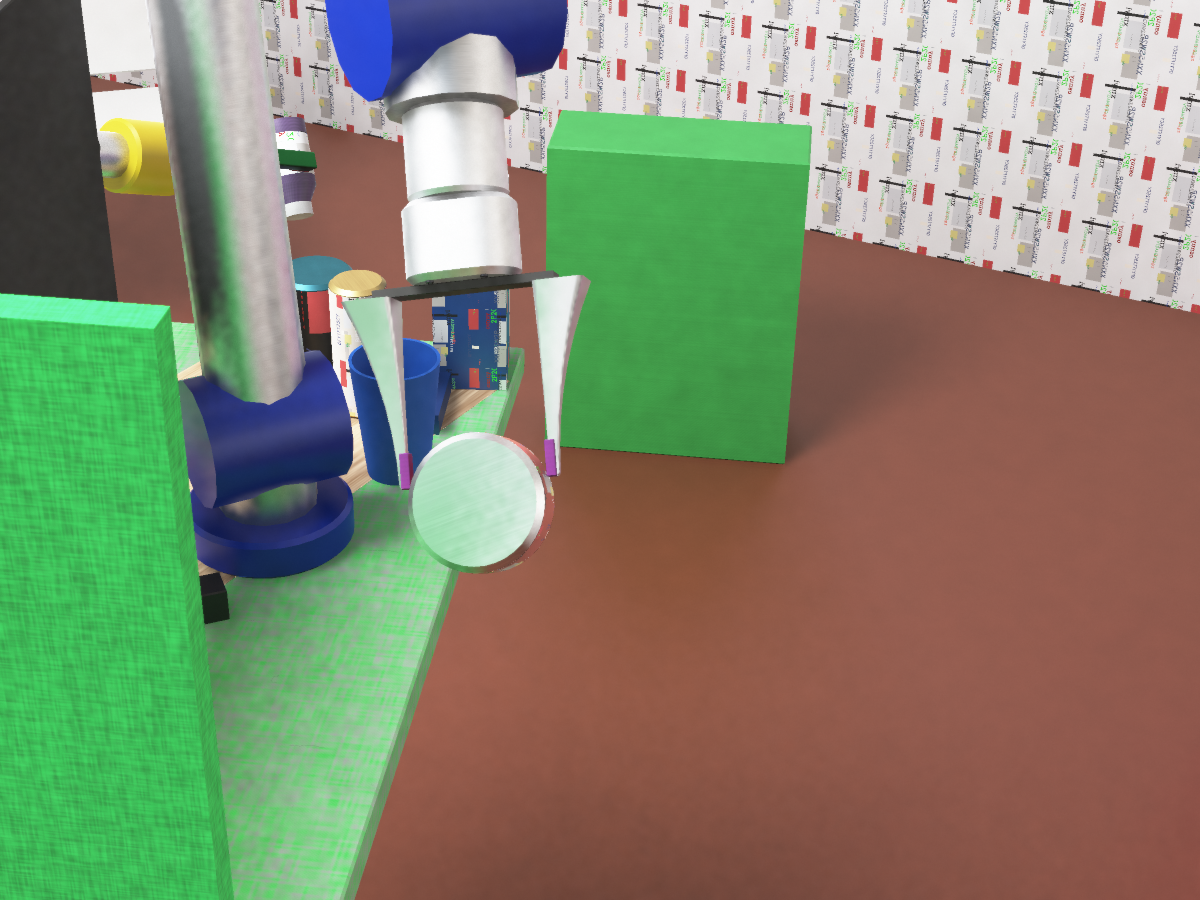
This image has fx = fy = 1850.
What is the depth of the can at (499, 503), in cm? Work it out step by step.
True size ≈ 8.8 cm
Edges: (408, 503), (554, 503)
Size in the image = 554 - 408 = 146 px
Distance = focal length * true size / size in the image = 1850 * 8.8 / 146 = 111.5 cm
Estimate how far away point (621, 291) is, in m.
3.340
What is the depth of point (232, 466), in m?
1.462
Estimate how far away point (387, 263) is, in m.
4.210
